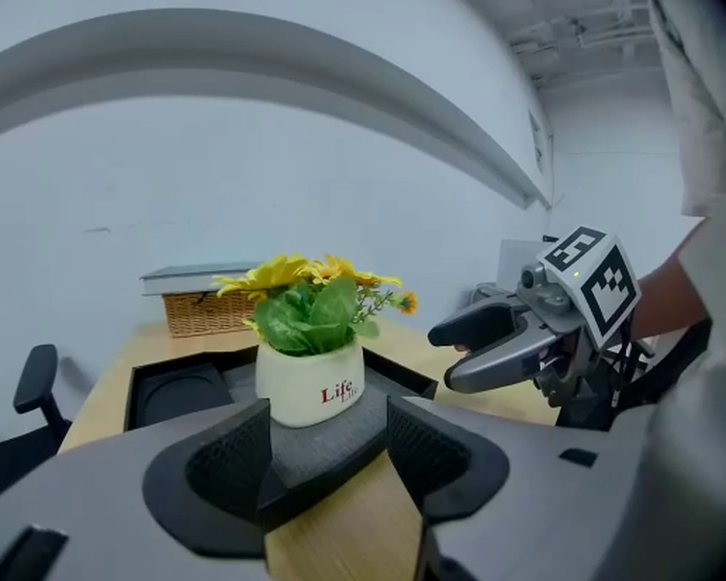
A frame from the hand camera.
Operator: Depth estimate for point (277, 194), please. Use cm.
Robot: 52.0 cm
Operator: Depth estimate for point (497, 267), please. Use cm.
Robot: 145.6 cm
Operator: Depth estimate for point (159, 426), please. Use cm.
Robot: 5.3 cm
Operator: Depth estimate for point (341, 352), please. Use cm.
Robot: 19.3 cm
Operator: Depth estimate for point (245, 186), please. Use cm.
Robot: 46.5 cm
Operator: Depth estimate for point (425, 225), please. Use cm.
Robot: 89.6 cm
